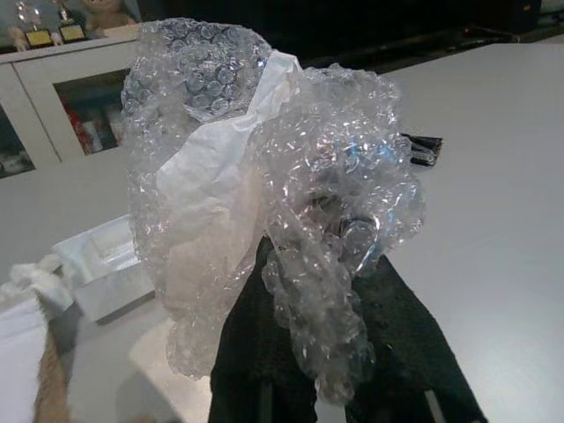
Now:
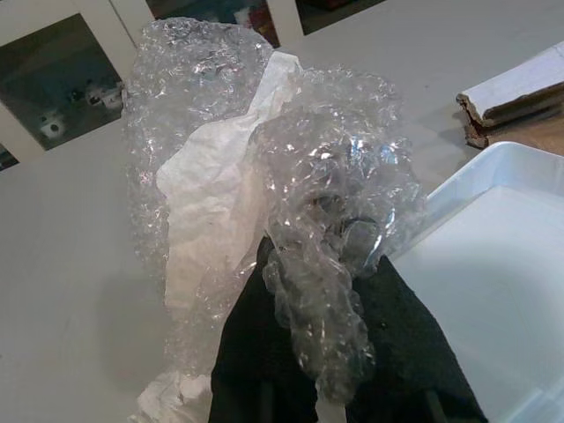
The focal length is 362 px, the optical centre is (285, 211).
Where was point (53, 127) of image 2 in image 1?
out of view
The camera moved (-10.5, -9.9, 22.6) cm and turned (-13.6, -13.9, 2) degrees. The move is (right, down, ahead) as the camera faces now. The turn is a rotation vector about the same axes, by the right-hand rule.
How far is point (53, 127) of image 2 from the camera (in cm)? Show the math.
Same point in image 1: out of view, so can't triangulate
Depth ≈ 87.1 cm
